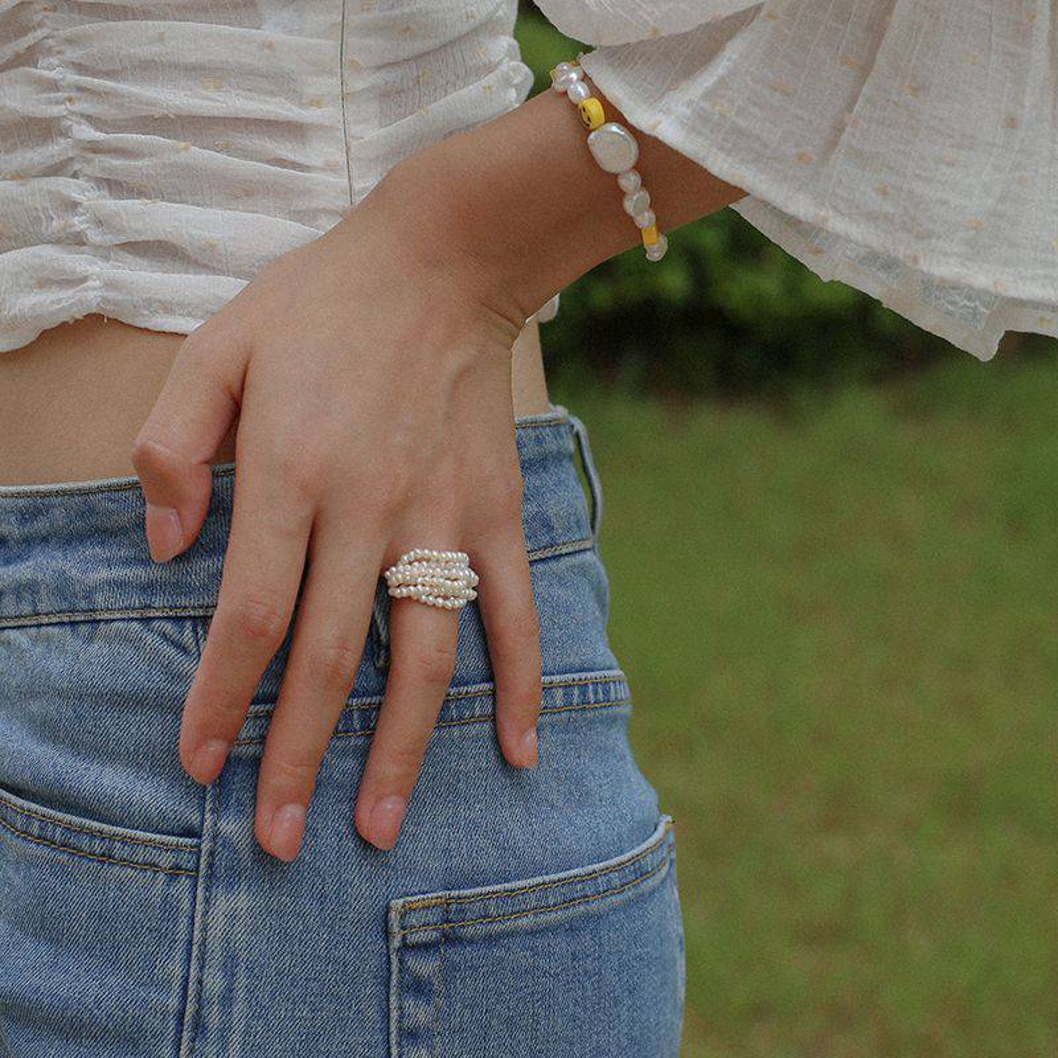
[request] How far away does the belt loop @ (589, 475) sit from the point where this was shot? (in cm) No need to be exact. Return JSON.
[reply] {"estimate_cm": 69}
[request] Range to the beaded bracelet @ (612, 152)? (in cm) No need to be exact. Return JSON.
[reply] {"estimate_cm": 56}
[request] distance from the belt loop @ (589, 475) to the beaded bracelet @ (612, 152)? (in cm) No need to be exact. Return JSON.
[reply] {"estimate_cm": 15}
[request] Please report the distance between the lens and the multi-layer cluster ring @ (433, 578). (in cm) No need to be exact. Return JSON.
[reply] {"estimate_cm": 55}
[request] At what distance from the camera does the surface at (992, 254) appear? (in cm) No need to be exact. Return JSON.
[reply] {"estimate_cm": 58}
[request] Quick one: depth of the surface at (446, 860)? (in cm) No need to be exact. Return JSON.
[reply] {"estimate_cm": 56}
